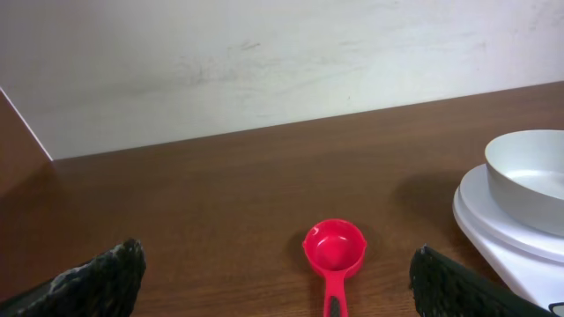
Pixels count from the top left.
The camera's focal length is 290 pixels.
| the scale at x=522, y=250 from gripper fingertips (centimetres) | 26 |
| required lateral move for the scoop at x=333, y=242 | right |
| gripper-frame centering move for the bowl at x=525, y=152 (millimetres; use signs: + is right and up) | [+257, -53] |
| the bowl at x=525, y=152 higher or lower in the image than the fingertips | higher |
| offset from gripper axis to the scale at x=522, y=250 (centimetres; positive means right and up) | [+21, -10] |
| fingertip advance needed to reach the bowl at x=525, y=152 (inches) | 8 |
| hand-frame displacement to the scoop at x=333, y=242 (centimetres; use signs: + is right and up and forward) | [+6, -14, +16] |
